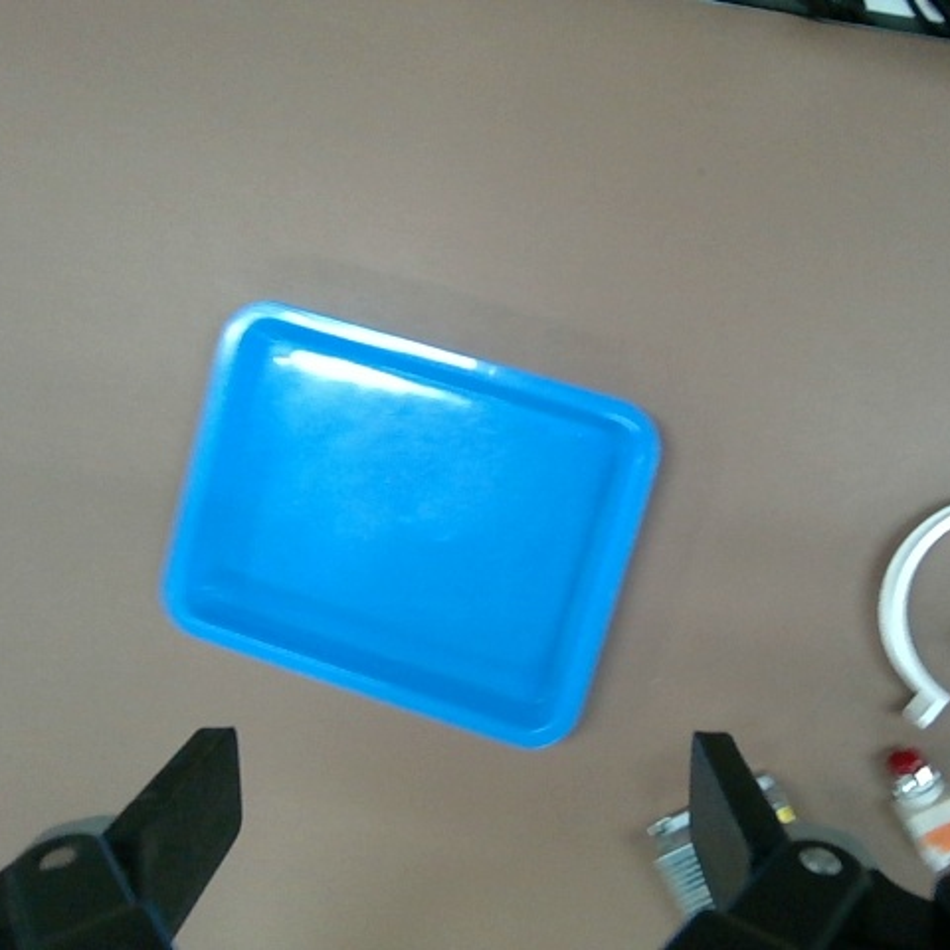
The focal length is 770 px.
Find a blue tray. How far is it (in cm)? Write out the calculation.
Position in the image: (408, 523)
Edges: (193, 462), (619, 587)
Apparent span = √((619 − 193)² + (587 − 462)²) = 444 px
Physical span ≈ 33.5 cm
Distance = focal length × physical span / apparent span = 770 × 33.5 / 444 = 58.1 cm
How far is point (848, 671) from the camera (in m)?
0.567
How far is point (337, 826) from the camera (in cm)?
62.0
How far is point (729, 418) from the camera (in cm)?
56.3
